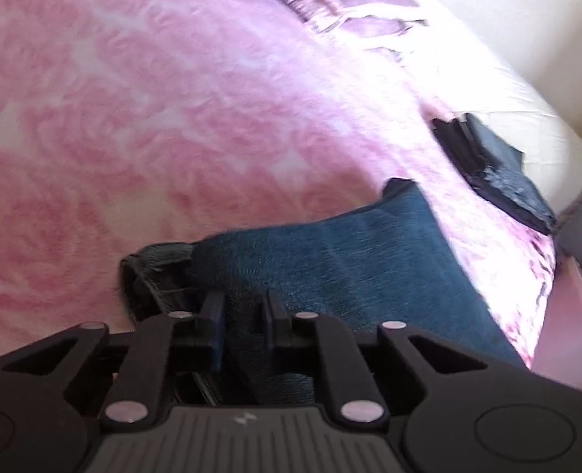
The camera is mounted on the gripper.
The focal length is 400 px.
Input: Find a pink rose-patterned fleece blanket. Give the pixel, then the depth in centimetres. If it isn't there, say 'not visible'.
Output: (37, 114), 25.0 cm
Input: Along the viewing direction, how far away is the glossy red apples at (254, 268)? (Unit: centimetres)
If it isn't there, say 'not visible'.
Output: not visible
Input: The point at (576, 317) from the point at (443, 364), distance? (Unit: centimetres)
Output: 103.7
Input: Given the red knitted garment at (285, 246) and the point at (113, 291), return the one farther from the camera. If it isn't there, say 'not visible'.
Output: not visible
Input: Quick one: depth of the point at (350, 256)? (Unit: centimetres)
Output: 27.1
